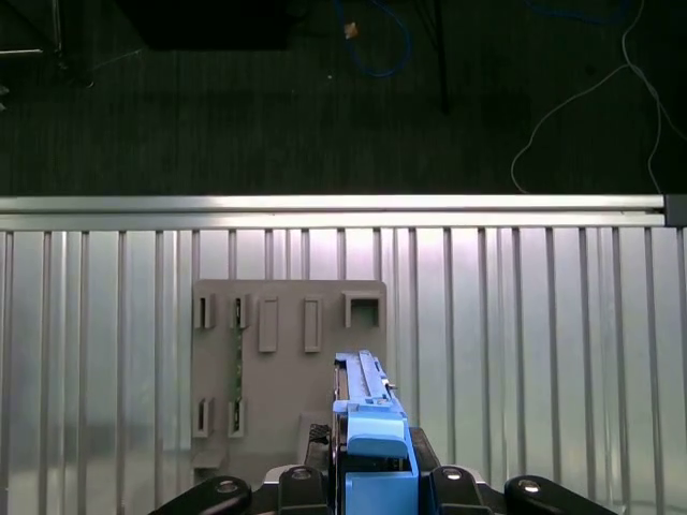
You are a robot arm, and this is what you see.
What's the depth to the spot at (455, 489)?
0.10 meters
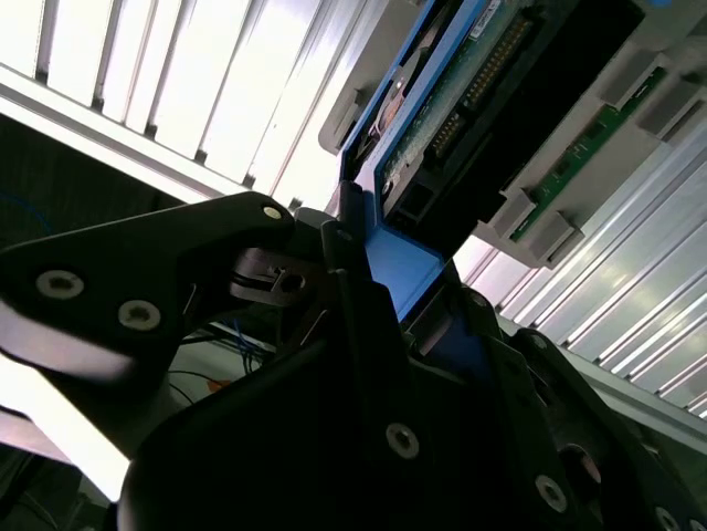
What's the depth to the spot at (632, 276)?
0.36 meters
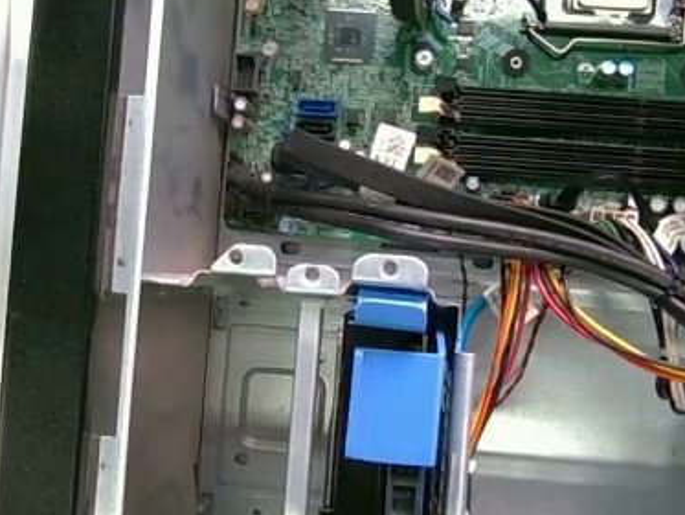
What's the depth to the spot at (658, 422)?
0.31 meters
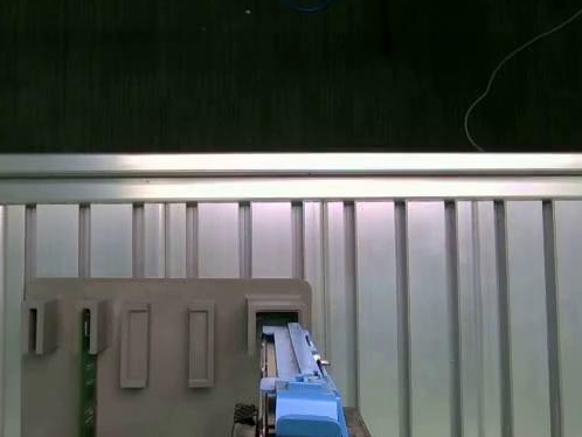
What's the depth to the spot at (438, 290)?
0.36 meters
